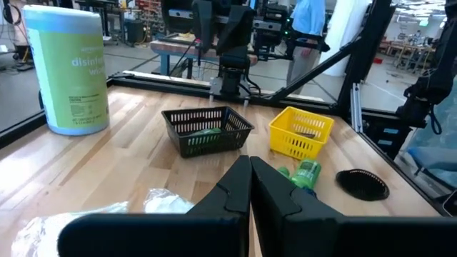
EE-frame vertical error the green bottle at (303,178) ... 14.2 cm down.
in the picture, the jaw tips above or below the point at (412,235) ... Above.
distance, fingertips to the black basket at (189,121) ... 39.2 cm.
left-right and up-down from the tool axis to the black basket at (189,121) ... 9.6 cm to the left / 9.2 cm down.
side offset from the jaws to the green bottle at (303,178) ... 10.7 cm to the right.
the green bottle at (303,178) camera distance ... 36.8 cm.
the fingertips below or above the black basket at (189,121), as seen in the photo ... Below.
